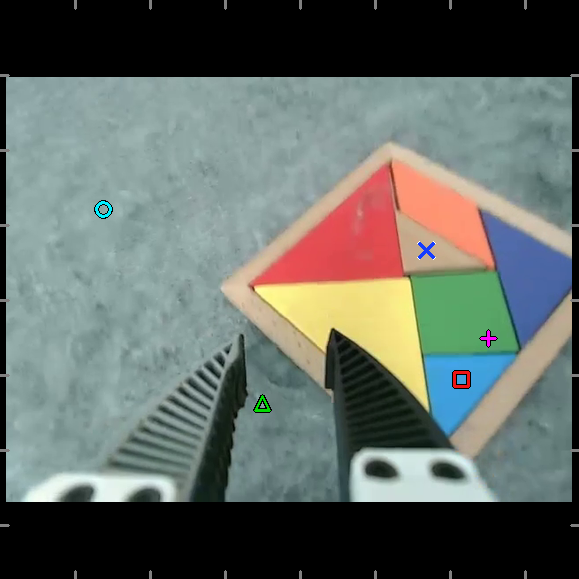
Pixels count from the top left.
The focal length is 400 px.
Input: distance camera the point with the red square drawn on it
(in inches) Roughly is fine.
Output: 6
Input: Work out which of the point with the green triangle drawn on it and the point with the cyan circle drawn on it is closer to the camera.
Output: point with the green triangle drawn on it
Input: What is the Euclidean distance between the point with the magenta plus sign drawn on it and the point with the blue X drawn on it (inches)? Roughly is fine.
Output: 2
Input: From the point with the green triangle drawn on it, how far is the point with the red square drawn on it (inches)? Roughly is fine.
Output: 3
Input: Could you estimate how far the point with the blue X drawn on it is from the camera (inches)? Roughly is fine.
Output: 7
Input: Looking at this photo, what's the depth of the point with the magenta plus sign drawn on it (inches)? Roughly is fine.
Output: 6
